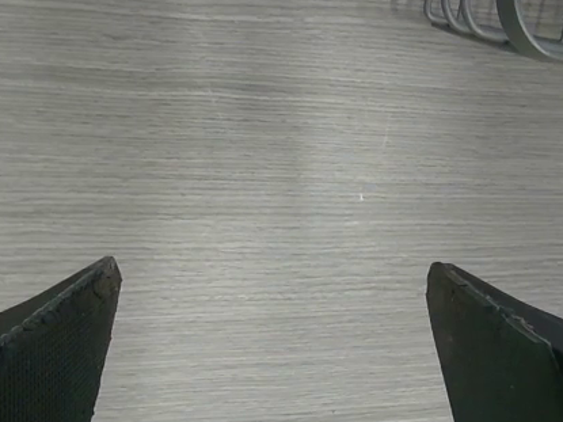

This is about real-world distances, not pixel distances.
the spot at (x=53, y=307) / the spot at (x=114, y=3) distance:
18 cm.
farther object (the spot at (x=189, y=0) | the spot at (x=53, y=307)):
The spot at (x=189, y=0).
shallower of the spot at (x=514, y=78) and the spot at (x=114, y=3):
The spot at (x=114, y=3).
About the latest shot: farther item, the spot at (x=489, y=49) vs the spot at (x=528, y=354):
The spot at (x=489, y=49).
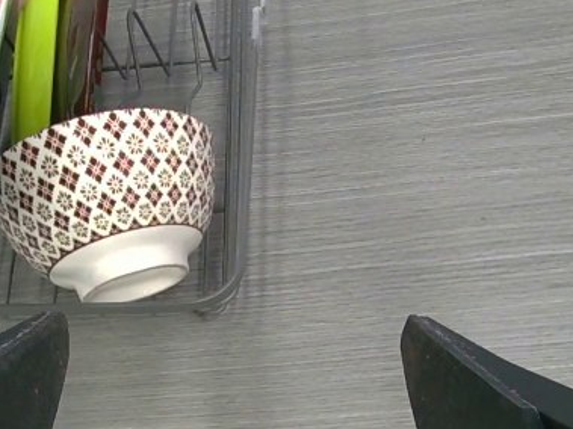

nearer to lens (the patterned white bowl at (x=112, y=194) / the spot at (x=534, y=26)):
The patterned white bowl at (x=112, y=194).
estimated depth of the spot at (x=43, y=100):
26 cm.
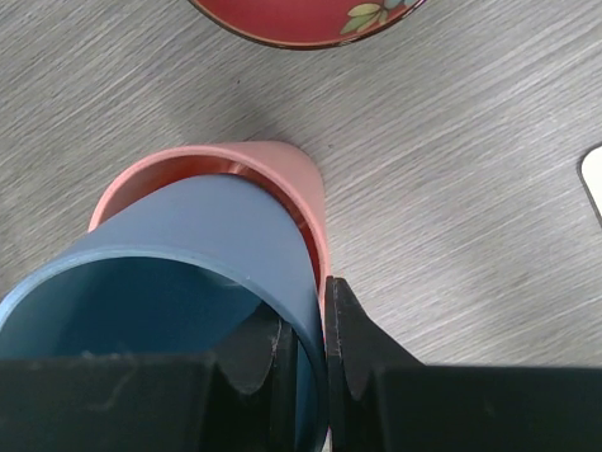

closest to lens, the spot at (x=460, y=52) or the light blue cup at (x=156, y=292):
The light blue cup at (x=156, y=292).
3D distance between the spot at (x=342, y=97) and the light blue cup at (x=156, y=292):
16 cm.
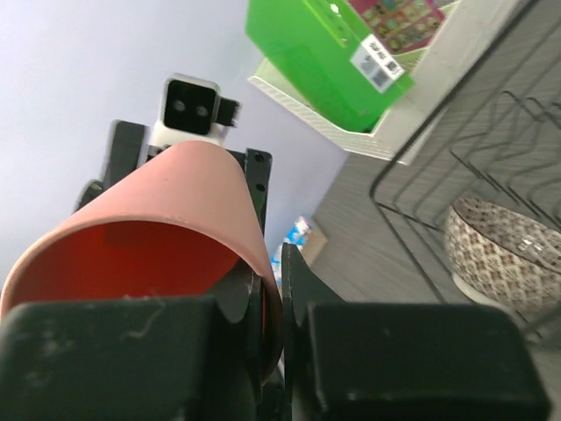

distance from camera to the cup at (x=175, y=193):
11 cm.
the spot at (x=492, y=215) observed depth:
31 cm.
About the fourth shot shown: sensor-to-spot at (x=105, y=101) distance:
65 cm.
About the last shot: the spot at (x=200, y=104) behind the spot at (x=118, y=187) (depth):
16 cm.
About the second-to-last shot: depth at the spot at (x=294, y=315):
10 cm.
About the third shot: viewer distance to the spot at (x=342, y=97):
27 cm.
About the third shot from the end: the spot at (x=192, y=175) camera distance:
27 cm.
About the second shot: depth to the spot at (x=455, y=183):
37 cm.
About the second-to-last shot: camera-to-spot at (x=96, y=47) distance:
28 cm.
